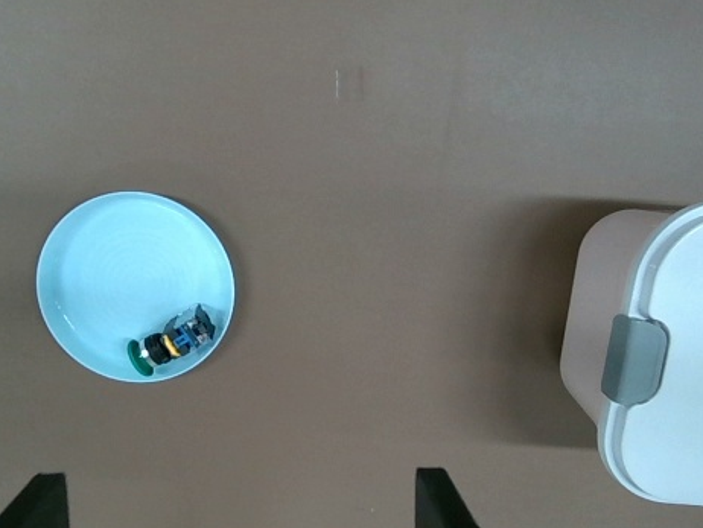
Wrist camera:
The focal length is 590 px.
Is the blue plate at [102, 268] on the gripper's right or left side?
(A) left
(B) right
(A) left
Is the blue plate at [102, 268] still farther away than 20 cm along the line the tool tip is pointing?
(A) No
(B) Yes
(B) Yes
